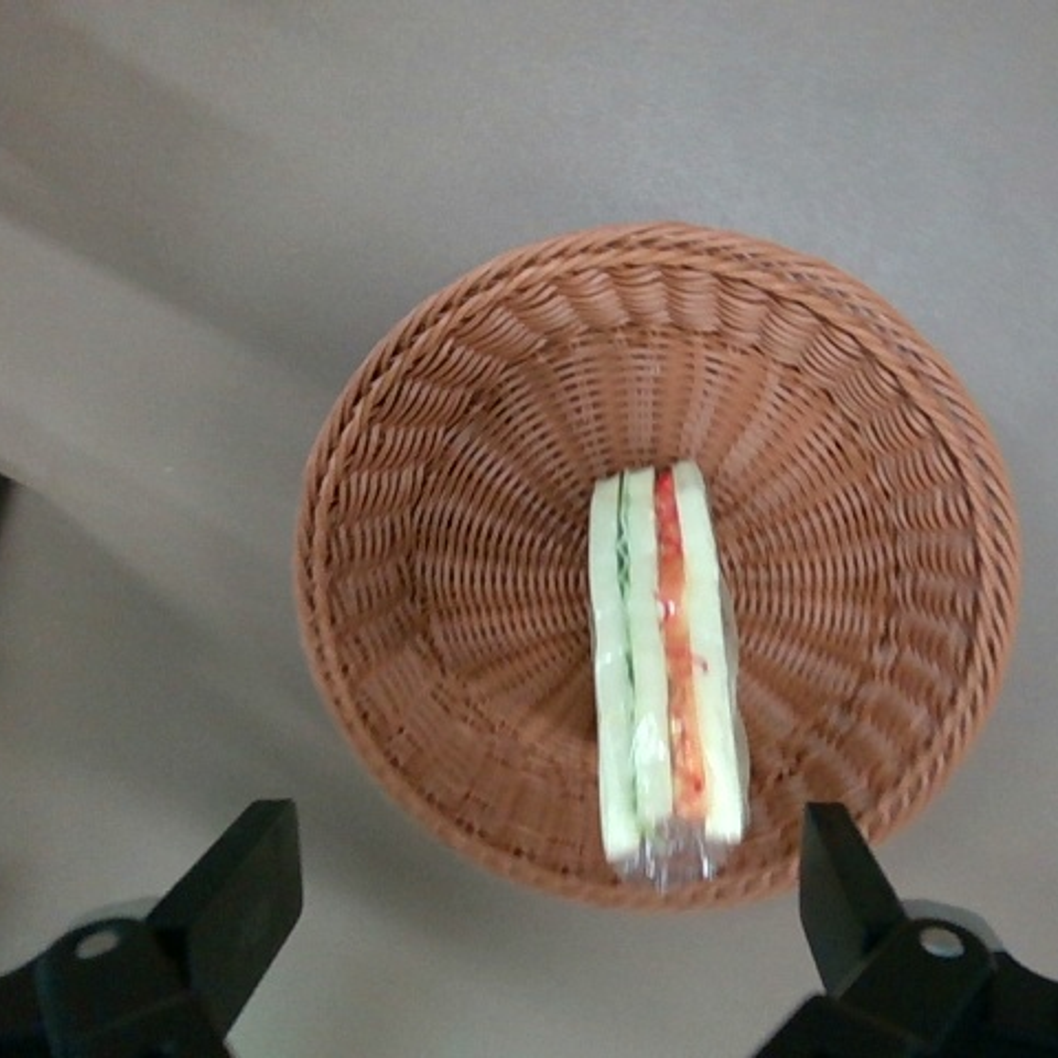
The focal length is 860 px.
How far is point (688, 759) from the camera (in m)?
0.299
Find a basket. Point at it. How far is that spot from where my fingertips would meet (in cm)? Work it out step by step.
Where the fingertips would meet: pixel (557, 814), depth ~ 16.3 cm
Basket: pixel (594, 353), depth ~ 35.8 cm
Ahead = object depth - fingertip depth = 35.8 - 16.3 = 19.5 cm
Right of the fingertips ~ 0.1 cm
Down from the fingertips ~ -13.1 cm
Straight-line distance = sqrt(ahead**2 + right**2 + down**2) = sqrt(19.5**2 + 0.1**2 + (-13.1)**2) = 23.5 cm
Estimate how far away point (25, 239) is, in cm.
37.2
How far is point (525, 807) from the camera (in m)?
0.399
